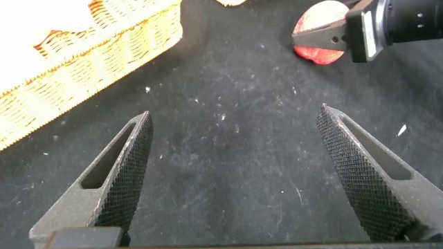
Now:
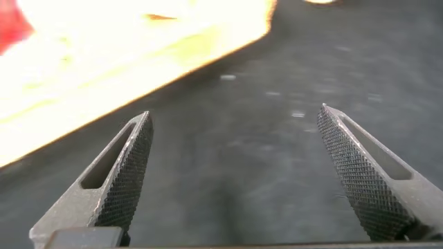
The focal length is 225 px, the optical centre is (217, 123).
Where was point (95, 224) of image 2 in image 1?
on the gripper
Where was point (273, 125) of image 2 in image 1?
[198, 132]
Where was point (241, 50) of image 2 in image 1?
[157, 59]
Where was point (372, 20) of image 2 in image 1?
[284, 17]
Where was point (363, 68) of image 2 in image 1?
[279, 64]
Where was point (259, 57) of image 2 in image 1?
[177, 63]
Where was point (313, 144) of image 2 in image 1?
[239, 145]
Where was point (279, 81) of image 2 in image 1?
[200, 86]
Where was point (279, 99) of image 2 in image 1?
[202, 105]
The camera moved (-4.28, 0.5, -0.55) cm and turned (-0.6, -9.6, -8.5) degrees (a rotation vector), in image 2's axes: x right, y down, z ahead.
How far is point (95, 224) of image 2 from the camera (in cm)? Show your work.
In image 1: it moves with the camera, so can't triangulate
Depth ≈ 6.5 cm
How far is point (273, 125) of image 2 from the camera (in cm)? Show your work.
In image 1: (198, 132)
Lens distortion: small
Without the rotation = (198, 132) rotated by (0.6, 9.6, 8.5) degrees = (235, 130)
Parallax in x = 235 - 273 = -38 px
Pixels from centre = 235 - 217 = 18 px
Depth = (focal length × move right - pixels from centre × move ahead) / parallax = (225 × (-4.28) - 18 × (-0.55)) / (-38) = (-963 - (-9.9)) / (-38) = -953.1 / (-38) = 25.1 cm
